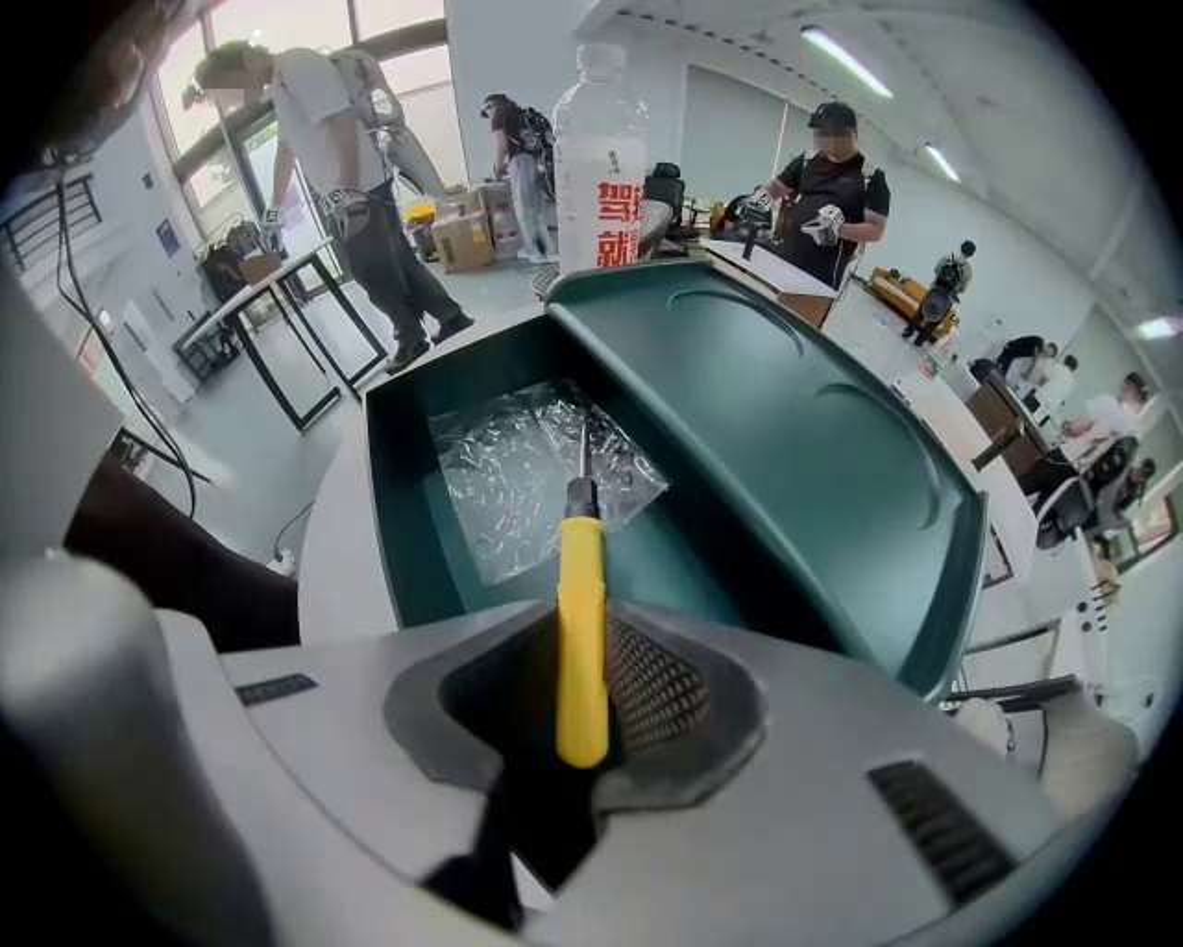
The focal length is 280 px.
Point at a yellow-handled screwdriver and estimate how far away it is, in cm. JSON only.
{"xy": [581, 622], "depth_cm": 9.1}
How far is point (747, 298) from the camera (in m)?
0.154
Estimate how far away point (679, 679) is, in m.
0.063
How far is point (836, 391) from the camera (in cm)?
11.3
